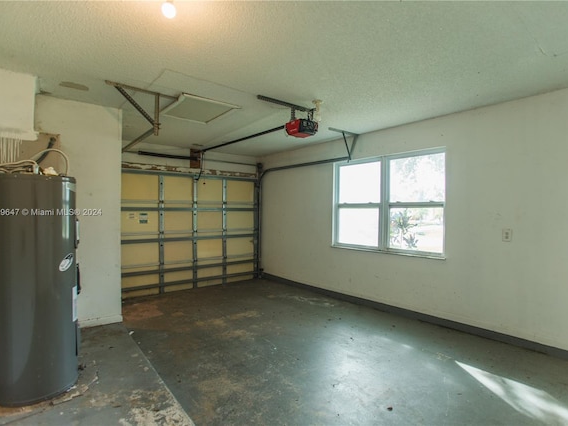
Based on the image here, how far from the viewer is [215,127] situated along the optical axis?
13.4 ft

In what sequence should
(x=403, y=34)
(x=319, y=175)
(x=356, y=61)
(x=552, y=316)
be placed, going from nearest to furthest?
1. (x=403, y=34)
2. (x=356, y=61)
3. (x=552, y=316)
4. (x=319, y=175)

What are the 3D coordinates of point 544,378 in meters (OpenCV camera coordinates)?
(2.06, 1.31, 2.38)

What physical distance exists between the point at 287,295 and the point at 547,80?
13.3 feet

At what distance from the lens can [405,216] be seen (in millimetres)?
3953

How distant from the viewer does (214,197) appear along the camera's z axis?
5.78 m

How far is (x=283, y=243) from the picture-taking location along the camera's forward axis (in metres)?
5.80

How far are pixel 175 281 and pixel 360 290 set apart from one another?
10.1 feet

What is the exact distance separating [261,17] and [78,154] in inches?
97.7

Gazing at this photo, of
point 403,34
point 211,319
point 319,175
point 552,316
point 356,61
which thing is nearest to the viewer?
point 403,34

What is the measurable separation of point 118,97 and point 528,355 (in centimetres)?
456

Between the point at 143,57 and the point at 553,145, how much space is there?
3.54 meters

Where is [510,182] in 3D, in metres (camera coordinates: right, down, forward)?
(2.26, -0.30, 3.03)

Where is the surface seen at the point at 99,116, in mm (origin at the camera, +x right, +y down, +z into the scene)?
(-1929, -1011, 3331)

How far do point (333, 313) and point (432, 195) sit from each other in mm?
1938

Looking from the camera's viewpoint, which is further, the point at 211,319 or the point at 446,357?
the point at 211,319

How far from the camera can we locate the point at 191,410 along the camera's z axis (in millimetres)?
2076

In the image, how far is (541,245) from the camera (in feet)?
9.28

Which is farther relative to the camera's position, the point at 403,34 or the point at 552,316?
the point at 552,316

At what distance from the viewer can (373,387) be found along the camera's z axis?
2.33m

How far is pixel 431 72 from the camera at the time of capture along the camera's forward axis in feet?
7.92

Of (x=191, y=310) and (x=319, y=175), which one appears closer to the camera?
(x=191, y=310)

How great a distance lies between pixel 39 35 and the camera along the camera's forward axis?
2.02m
